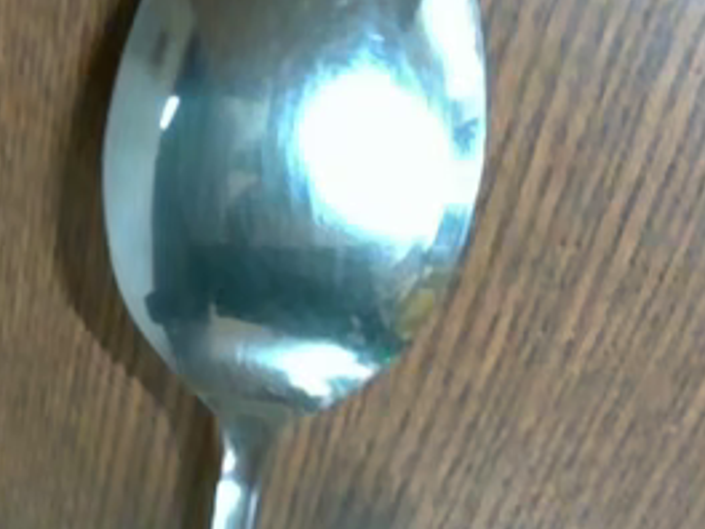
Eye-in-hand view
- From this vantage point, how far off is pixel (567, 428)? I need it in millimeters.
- About 126 millimeters from the camera.
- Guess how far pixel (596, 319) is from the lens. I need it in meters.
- 0.120 meters from the camera.
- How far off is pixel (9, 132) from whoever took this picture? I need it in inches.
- Its depth is about 4.1 inches.
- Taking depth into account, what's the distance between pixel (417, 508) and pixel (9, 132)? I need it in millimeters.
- Roughly 78 millimeters in a straight line.
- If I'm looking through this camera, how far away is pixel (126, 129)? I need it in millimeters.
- 95 millimeters, roughly.
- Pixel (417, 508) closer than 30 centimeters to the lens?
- yes
